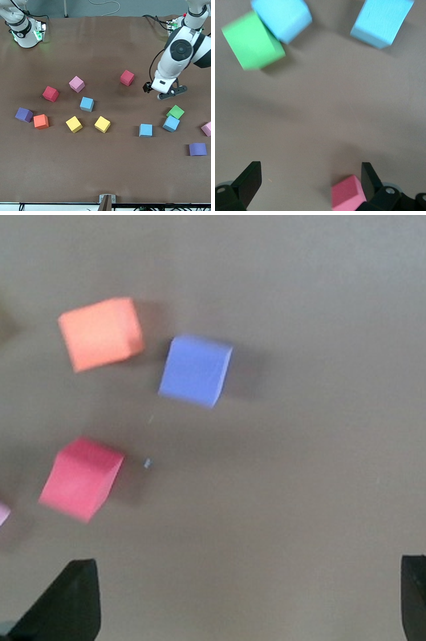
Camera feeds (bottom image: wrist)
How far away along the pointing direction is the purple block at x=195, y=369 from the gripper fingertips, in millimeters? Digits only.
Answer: 389
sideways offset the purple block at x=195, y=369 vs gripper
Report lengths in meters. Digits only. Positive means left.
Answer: 0.080
